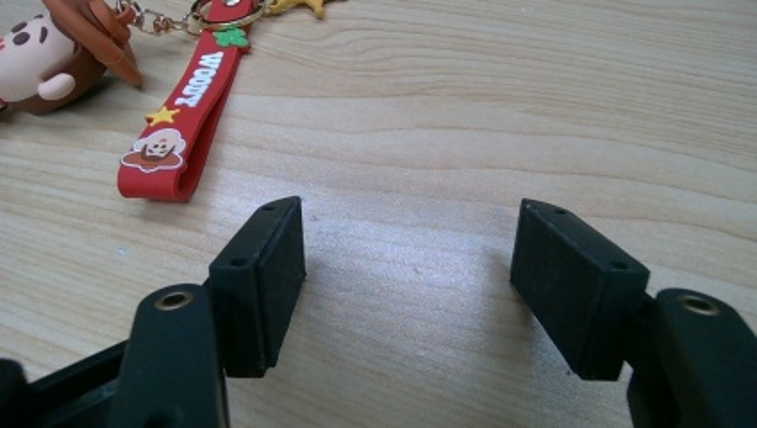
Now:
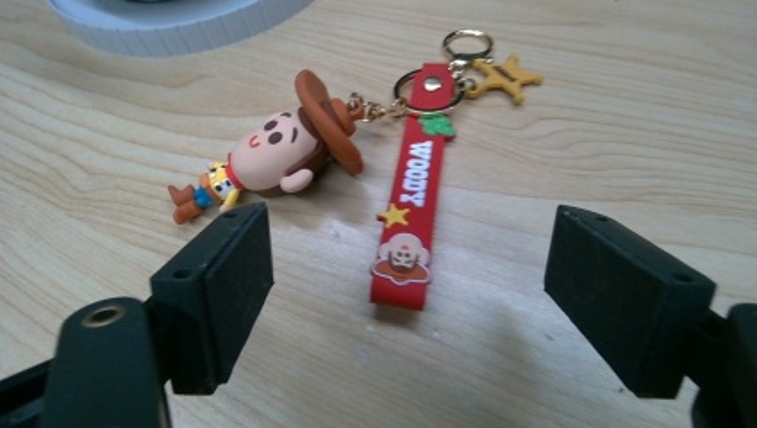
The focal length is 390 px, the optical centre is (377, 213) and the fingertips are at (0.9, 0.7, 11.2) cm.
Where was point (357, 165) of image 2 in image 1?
[128, 69]
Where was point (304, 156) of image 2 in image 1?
[60, 58]
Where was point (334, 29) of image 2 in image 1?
out of view
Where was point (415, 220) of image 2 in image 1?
[182, 117]
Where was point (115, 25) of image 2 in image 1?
out of view
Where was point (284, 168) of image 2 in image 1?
[38, 72]
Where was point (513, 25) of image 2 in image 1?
out of view
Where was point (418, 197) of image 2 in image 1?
[194, 99]
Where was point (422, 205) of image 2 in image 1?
[194, 106]
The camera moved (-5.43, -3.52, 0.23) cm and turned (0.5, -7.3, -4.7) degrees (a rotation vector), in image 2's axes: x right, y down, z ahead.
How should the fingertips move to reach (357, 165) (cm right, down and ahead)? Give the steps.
Match in image 1: (128, 69)
Lens distortion: small
With the camera's turn undone = (128, 69) rotated by (-0.5, 7.3, 4.7) degrees = (205, 66)
Shift in x = 205 − 357 = -152 px
Pixels from centre = 205 − 377 = -172 px
Depth = (focal length × move right − pixels from centre × move ahead) ÷ shift = (390 × (-5.43) − (-172) × 0.23) ÷ (-152) = (-2117.7 − (-39.56)) ÷ (-152) = -2078.14 ÷ (-152) = 13.7 cm
Right of the camera = (x − centre x) × depth ÷ focal length = (357 − 377) × 13.7 ÷ 390 = -0.7 cm
Down from the camera = (y − centre y) × depth ÷ focal length = (165 − 213) × 13.7 ÷ 390 = -1.7 cm
From the fingertips = (right, down, depth) − fingertips = (-0.7, -1.7, 13.7) − (0.9, 0.7, 11.2) = (-1.6, -2.4, 2.5) cm
Between the fingers? no
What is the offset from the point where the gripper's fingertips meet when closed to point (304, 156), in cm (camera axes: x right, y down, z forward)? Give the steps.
Match in image 1: (60, 58)
Lens distortion: small
With the camera's turn undone = (60, 58) rotated by (-0.5, 7.3, 4.7) degrees = (148, 54)
Shift in x = 148 − 304 = -156 px
Pixels from centre = 148 − 377 = -229 px
Depth = (focal length × move right − pixels from centre × move ahead) ÷ shift = (390 × (-5.43) − (-229) × 0.23) ÷ (-156) = (-2117.7 − (-52.67)) ÷ (-156) = -2065.03 ÷ (-156) = 13.2 cm
Right of the camera = (x − centre x) × depth ÷ focal length = (304 − 377) × 13.2 ÷ 390 = -2.5 cm
Down from the camera = (y − centre y) × depth ÷ focal length = (156 − 213) × 13.2 ÷ 390 = -1.9 cm
From the fingertips = (right, down, depth) − fingertips = (-2.5, -1.9, 13.2) − (0.9, 0.7, 11.2) = (-3.4, -2.6, 2.0) cm
Between the fingers? no
